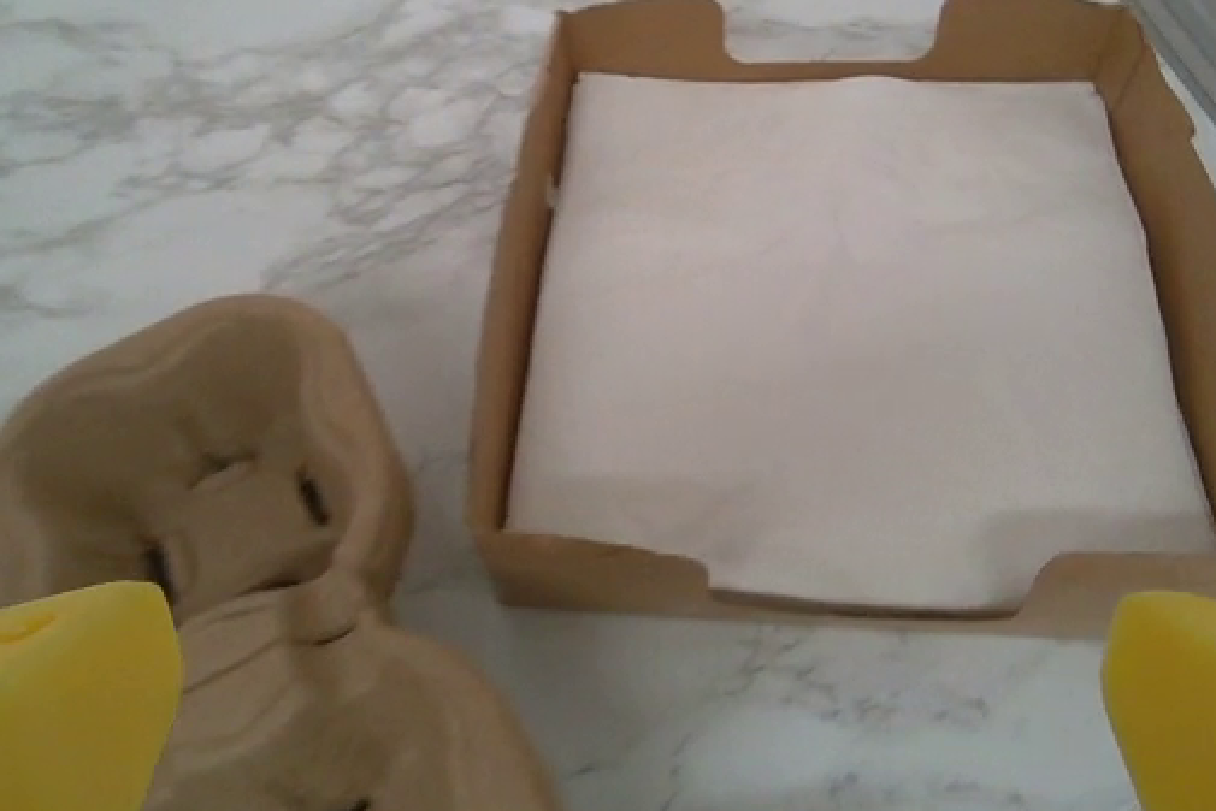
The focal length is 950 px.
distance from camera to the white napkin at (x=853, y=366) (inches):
11.9
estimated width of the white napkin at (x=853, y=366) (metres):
0.198
